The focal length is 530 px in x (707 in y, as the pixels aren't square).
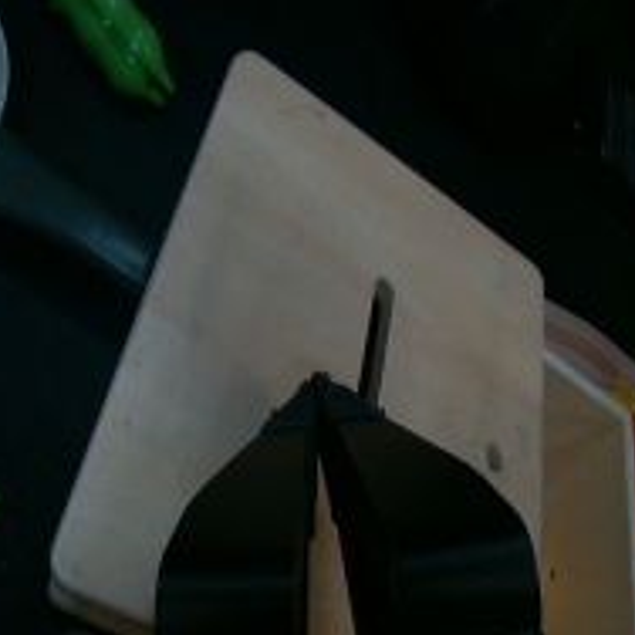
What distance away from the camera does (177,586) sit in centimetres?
7.0

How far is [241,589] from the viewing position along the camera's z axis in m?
0.070

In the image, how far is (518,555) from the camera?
0.073 meters

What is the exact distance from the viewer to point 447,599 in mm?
71

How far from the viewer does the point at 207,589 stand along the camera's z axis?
0.230 feet

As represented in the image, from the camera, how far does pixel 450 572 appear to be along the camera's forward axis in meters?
0.072
